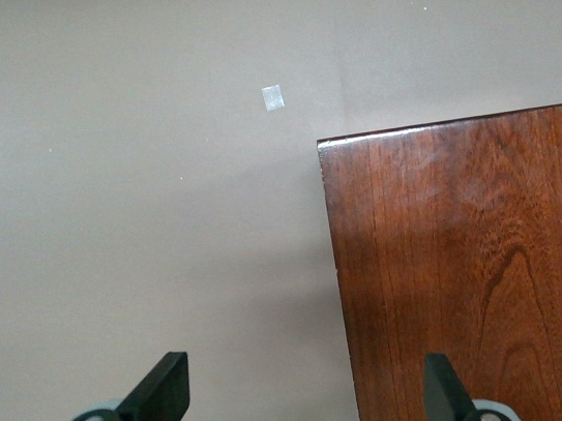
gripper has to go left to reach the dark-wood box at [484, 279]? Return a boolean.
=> False
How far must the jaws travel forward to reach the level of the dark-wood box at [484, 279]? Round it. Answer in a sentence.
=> Depth-wise, along the approach, the dark-wood box at [484, 279] lies in front of the fingers by 18 cm.
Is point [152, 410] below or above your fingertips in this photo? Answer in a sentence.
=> Point [152, 410] appears below the fingertips in the photo.
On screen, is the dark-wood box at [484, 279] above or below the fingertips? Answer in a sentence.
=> The dark-wood box at [484, 279] appears above the fingertips in the picture.
